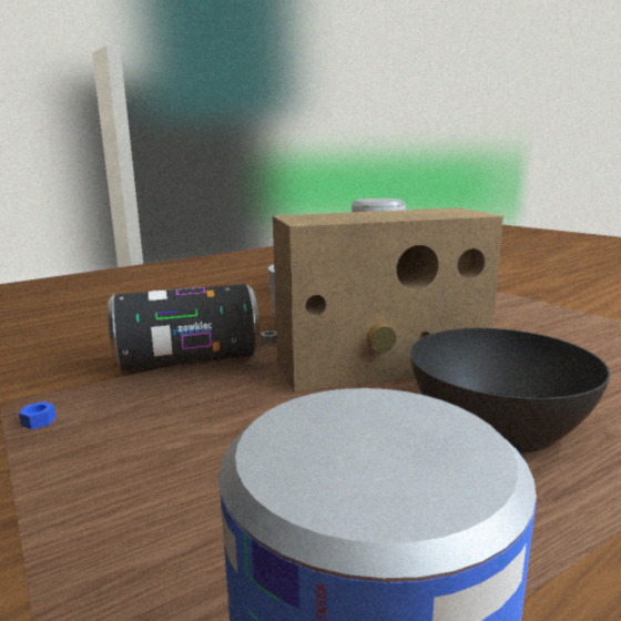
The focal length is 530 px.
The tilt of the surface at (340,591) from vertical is 0 deg.
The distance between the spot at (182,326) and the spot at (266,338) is 102 mm.
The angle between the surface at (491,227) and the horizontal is 90 deg.
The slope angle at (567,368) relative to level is 68 deg.
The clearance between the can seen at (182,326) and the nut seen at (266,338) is 12 mm.
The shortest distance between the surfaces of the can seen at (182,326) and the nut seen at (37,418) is 65 mm.
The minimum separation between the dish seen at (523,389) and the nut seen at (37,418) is 251 mm.
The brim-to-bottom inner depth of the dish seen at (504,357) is 44 mm.
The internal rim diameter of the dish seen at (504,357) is 120 mm.
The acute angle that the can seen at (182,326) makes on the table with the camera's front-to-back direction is 74 deg.
